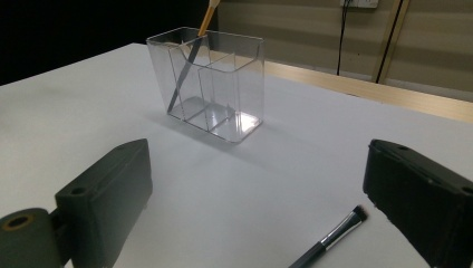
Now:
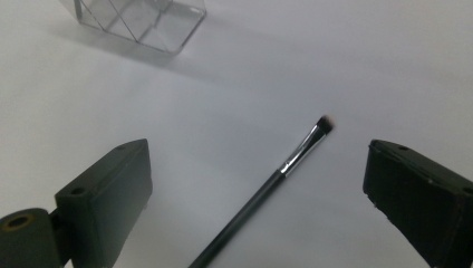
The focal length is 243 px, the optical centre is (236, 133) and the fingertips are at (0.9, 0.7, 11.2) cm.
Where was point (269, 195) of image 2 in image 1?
[310, 264]
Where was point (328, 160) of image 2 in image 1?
[366, 243]
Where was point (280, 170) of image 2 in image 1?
[321, 242]
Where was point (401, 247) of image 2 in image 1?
out of view
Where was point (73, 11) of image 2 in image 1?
[167, 105]
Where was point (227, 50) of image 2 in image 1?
[277, 147]
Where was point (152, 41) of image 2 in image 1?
[220, 133]
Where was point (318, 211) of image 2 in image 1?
out of view
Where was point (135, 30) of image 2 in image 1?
[209, 124]
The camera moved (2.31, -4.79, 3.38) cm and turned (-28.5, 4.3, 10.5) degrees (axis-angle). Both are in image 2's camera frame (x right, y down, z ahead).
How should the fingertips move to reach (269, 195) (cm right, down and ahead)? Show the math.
Same point in image 1: (310, 264)
Lens distortion: small
With the camera's turn undone = (310, 264) rotated by (28.5, -4.3, -10.5) degrees = (293, 120)
Parallax in y = 120 − 195 = -75 px
Pixels from centre = 120 − 133 = -13 px
Depth = (focal length × move down − pixels from centre × move ahead) ÷ parallax = (243 × (-4.79) − (-13) × 3.38) ÷ (-75) = (-1163.97 − (-43.94)) ÷ (-75) = -1120.03 ÷ (-75) = 14.9 cm
Right of the camera = (x − centre x) × depth ÷ focal length = (269 − 236) × 14.9 ÷ 243 = 2.0 cm
Down from the camera = (y − centre y) × depth ÷ focal length = (195 − 133) × 14.9 ÷ 243 = 3.8 cm
From the fingertips = (right, down, depth) − fingertips = (2.0, 3.8, 14.9) − (0.9, 0.7, 11.2) = (1.1, 3.1, 3.7) cm
Between the fingers? no
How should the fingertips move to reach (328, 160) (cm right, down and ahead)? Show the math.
Same point in image 1: (366, 243)
Lens distortion: small
With the camera's turn undone = (366, 243) rotated by (28.5, -4.3, -10.5) degrees = (341, 94)
Parallax in y = 94 − 160 = -66 px
Pixels from centre = 94 − 133 = -39 px
Depth = (focal length × move down − pixels from centre × move ahead) ÷ parallax = (243 × (-4.79) − (-39) × 3.38) ÷ (-66) = (-1163.97 − (-131.82)) ÷ (-66) = -1032.15 ÷ (-66) = 15.6 cm
Right of the camera = (x − centre x) × depth ÷ focal length = (328 − 236) × 15.6 ÷ 243 = 5.9 cm
Down from the camera = (y − centre y) × depth ÷ focal length = (160 − 133) × 15.6 ÷ 243 = 1.7 cm
From the fingertips = (right, down, depth) − fingertips = (5.9, 1.7, 15.6) − (0.9, 0.7, 11.2) = (5.0, 1.0, 4.4) cm
Between the fingers? no
